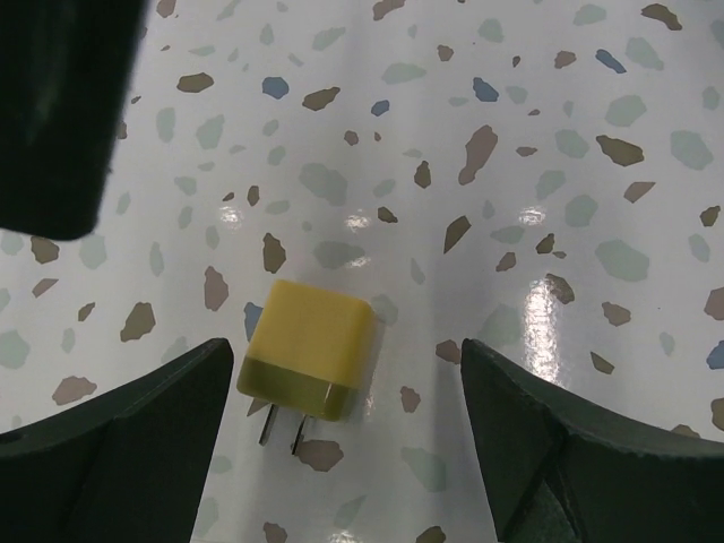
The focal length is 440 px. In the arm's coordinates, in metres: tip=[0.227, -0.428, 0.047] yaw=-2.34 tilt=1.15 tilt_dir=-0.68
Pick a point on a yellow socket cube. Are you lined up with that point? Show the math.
Yellow socket cube: at (308, 353)
Going straight down, the gripper lands at: (350, 351)
Error right in the image ≈ -0.015 m
Error up in the image ≈ 0.000 m
Image right, in the arm's axes = (cos(yaw), sin(yaw)) = (cos(-2.34), sin(-2.34)) = (-0.696, -0.718)
Image up, in the arm's axes = (-sin(yaw), cos(yaw)) = (0.718, -0.696)
Move = error right · image right + error up · image up = -0.015 · (-0.696, -0.718) + 0.000 · (0.718, -0.696) = (0.010, 0.011) m
Target = tip + move = (0.227, -0.428) + (0.010, 0.011) = (0.237, -0.417) m
Distance to move = √(0.010² + 0.011²) = 0.015 m
Lined up (within 0.02 m)? 0.015 < 0.02, so yes
